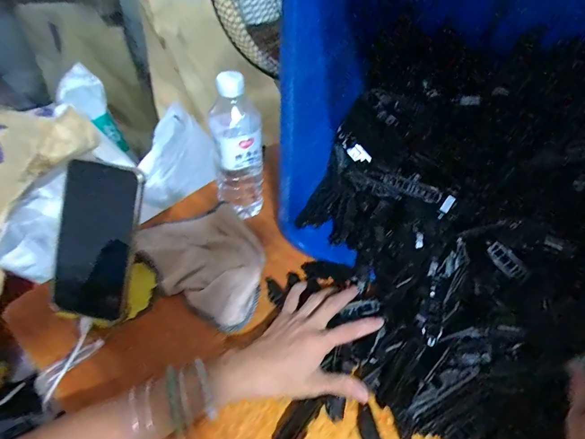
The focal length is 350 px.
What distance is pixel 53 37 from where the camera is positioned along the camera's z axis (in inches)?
43.04

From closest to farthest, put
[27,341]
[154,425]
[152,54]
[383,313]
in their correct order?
[154,425], [383,313], [27,341], [152,54]

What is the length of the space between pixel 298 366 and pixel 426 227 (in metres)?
0.24

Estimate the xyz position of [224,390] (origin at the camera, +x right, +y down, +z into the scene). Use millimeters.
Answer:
(-63, 158, 323)

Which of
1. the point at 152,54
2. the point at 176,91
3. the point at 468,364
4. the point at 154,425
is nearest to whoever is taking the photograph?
the point at 154,425

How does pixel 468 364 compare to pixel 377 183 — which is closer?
pixel 468 364

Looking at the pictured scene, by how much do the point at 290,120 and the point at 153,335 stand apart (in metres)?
0.30

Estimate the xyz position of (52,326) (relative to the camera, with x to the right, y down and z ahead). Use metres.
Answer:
(-0.300, 0.133, 0.436)

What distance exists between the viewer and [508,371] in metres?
0.33

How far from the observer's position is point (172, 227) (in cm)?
50.4

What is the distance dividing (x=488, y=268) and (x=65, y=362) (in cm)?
47.4

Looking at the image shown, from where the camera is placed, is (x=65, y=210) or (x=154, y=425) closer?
(x=154, y=425)

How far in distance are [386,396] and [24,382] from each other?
65.6 cm

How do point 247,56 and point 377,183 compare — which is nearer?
point 377,183

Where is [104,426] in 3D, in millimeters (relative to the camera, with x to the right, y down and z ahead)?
(-155, 170, 286)

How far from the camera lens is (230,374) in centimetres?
32.7

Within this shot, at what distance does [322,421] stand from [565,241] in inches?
12.68

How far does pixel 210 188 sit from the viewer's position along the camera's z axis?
59.0 cm

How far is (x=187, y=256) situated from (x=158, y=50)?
0.70 meters

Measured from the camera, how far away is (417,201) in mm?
461

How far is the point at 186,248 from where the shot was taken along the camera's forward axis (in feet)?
1.54

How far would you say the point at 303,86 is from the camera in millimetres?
355

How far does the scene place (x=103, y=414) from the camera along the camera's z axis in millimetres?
287
